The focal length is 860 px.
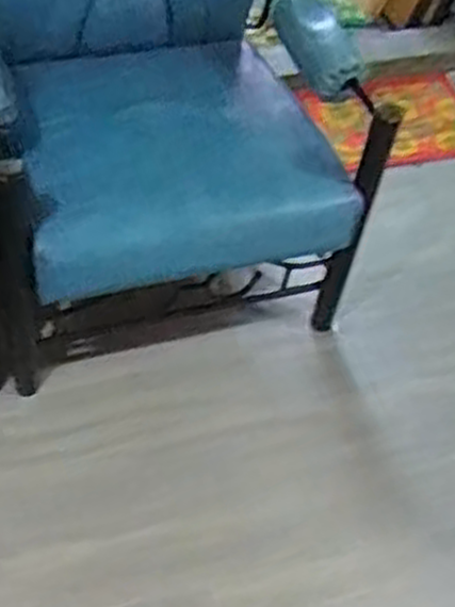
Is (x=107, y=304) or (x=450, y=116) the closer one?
(x=107, y=304)

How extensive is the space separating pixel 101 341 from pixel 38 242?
1.195 ft

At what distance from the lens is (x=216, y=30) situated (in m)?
1.843

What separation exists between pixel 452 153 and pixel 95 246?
4.249 feet

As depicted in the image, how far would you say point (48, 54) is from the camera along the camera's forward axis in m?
1.718

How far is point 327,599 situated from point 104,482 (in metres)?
0.442

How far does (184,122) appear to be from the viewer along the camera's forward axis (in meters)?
1.623

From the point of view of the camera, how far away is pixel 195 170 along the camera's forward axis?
1551 millimetres

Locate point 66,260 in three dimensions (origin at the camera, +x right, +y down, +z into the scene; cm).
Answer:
(-27.5, -7.4, 144.6)

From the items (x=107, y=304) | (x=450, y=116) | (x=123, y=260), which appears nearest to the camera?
(x=123, y=260)

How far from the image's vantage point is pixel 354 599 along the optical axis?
1514 millimetres

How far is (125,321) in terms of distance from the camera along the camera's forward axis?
1697 mm

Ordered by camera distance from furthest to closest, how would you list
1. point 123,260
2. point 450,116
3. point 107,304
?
1. point 450,116
2. point 107,304
3. point 123,260

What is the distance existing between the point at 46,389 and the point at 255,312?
49.7 cm

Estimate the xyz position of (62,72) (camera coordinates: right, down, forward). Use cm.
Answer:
(-31.8, -44.4, 163.0)

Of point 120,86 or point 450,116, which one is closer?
point 120,86

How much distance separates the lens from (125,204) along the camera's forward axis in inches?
58.65

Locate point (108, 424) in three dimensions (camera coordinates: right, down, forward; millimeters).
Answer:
(-234, 236, 1659)

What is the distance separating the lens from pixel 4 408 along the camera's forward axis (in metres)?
1.649

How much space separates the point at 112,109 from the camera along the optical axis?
1.593m

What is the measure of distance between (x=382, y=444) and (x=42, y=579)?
0.709 meters

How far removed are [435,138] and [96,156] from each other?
1218 mm
